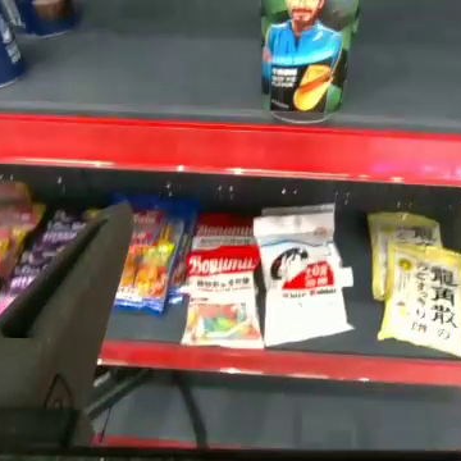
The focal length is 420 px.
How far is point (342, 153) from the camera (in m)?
0.328
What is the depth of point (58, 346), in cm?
8.0
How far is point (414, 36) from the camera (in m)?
0.432
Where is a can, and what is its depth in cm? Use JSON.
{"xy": [307, 26], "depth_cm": 26.6}
